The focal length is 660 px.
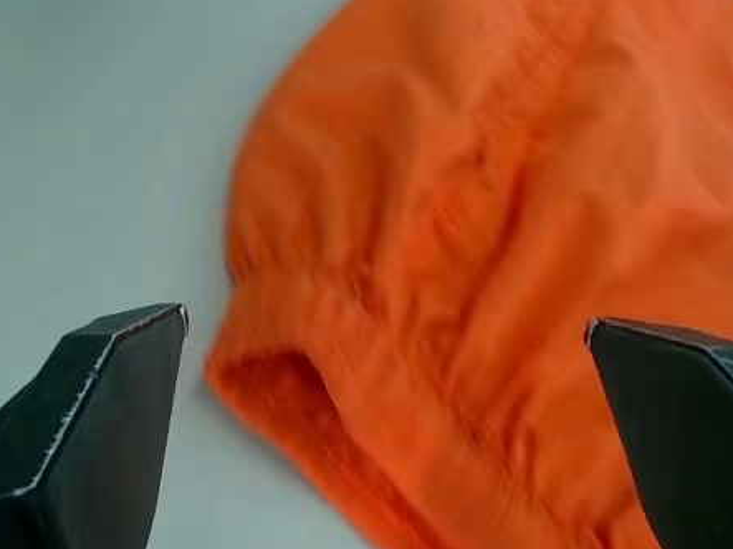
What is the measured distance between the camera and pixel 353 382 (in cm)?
16.7

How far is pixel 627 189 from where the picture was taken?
0.736 feet

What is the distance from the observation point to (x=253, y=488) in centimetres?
16.2

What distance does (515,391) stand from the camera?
18.7 centimetres

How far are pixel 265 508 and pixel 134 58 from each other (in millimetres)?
134

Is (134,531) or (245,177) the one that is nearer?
(134,531)

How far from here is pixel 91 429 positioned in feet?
0.21

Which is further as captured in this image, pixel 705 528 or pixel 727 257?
pixel 727 257

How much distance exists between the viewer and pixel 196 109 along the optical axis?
0.641 ft

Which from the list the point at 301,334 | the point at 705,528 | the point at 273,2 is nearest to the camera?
the point at 705,528

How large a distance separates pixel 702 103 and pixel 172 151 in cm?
21.5

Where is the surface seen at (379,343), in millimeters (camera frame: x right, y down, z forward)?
(3, 18, 175)

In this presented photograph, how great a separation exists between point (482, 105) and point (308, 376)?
113mm

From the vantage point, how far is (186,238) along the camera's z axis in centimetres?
17.8

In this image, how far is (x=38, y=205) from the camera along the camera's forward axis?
0.16 m

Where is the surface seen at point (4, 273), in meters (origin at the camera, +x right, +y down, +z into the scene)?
(-0.087, 0.000, 0.153)

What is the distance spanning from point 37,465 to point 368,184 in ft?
0.48

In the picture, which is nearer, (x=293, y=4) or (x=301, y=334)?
(x=301, y=334)

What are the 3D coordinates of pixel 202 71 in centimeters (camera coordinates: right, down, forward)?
(-5.1, -6.3, 20.2)

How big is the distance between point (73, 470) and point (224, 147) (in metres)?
0.15

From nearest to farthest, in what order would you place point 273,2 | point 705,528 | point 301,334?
point 705,528, point 301,334, point 273,2

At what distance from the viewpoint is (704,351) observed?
7.7 cm

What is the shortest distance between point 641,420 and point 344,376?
8.9 centimetres
